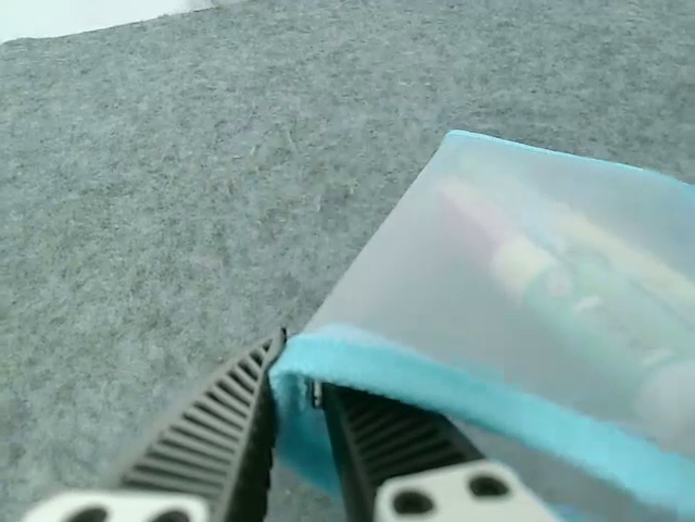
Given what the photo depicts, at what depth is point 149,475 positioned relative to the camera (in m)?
0.081

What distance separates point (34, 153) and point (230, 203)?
0.117 metres

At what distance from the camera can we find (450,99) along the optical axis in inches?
10.46

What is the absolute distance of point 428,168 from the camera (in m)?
0.229

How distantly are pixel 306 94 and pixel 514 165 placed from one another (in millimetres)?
121

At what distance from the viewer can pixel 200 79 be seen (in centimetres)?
28.8

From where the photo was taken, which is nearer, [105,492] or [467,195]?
[105,492]

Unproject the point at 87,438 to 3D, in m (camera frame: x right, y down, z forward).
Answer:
(-0.097, 0.065, 0.185)

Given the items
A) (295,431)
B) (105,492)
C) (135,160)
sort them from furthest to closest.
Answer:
(135,160), (295,431), (105,492)

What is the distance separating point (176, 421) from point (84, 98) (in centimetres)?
25.8

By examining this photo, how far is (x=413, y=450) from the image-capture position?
0.278 feet

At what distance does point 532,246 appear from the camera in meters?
0.201

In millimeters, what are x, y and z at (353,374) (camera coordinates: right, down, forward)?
(1, 23, 100)

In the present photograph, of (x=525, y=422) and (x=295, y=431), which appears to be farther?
(x=295, y=431)

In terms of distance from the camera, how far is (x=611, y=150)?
24.0cm

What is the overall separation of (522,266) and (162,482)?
157mm

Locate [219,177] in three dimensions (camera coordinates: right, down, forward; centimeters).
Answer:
(-6.3, -4.3, 24.6)

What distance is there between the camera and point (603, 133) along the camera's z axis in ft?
0.808

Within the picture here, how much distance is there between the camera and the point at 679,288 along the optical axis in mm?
191

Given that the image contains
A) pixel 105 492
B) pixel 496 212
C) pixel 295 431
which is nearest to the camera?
pixel 105 492

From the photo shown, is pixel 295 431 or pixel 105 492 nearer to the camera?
pixel 105 492

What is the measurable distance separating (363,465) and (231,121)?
22.6 centimetres

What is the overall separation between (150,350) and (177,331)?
13 millimetres
